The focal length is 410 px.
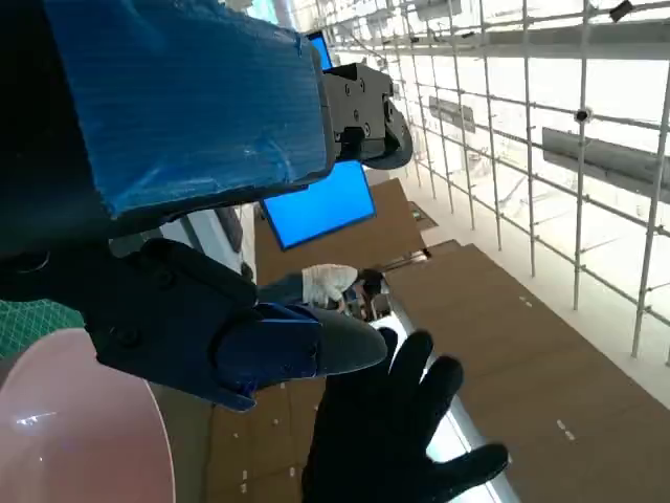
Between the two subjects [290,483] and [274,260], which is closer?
[290,483]

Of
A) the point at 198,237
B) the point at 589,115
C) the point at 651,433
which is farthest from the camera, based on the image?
the point at 589,115

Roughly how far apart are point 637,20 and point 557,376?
1968 mm

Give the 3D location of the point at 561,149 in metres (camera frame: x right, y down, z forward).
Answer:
(1.716, -0.789, 3.066)

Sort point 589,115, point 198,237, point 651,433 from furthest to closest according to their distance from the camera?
1. point 589,115
2. point 651,433
3. point 198,237

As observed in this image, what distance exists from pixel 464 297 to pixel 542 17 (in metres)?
1.996

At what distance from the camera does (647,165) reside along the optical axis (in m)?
2.420

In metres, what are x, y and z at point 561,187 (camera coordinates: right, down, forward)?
(1.763, -0.519, 3.154)

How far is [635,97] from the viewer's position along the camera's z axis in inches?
93.76

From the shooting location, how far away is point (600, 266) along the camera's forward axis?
3084 mm

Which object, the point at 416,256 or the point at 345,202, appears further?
the point at 416,256

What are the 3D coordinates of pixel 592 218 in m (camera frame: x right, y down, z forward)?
(1.929, -0.267, 3.040)

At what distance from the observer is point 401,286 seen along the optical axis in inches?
131.04

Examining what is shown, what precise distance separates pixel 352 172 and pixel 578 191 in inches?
96.91

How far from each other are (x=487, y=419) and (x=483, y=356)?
0.457 m

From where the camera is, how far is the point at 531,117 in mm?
3267

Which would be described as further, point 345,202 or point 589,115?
point 589,115

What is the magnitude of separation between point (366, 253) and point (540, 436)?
1930 millimetres

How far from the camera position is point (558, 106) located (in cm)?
295.3

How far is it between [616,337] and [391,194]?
2.038 metres

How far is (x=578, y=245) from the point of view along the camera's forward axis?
10.392 feet

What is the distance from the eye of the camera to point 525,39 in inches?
116.09

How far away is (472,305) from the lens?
2.958 m
